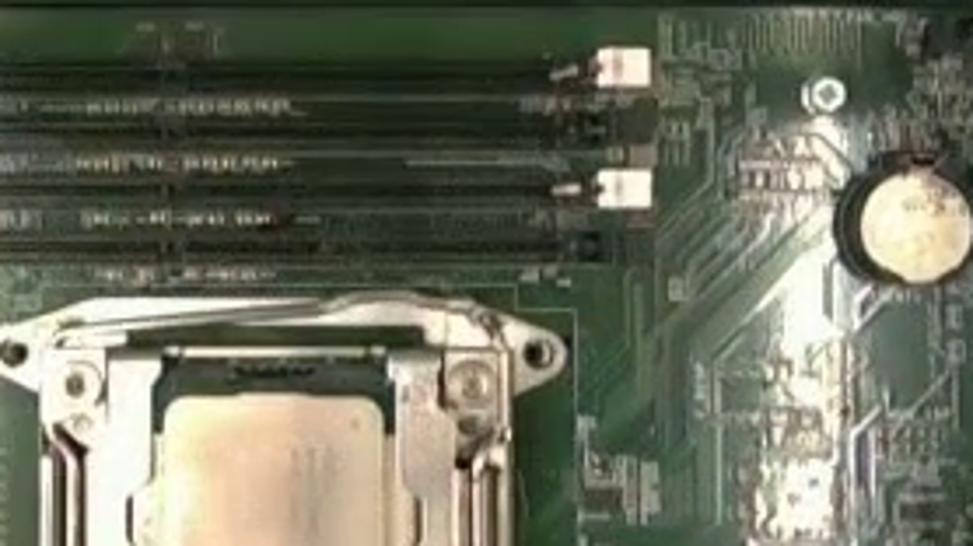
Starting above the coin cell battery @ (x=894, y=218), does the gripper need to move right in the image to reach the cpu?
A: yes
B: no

B: no

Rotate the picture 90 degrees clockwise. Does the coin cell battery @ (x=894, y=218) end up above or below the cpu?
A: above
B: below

B: below

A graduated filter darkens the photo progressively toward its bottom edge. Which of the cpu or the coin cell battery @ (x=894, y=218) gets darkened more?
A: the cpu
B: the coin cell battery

A: the cpu

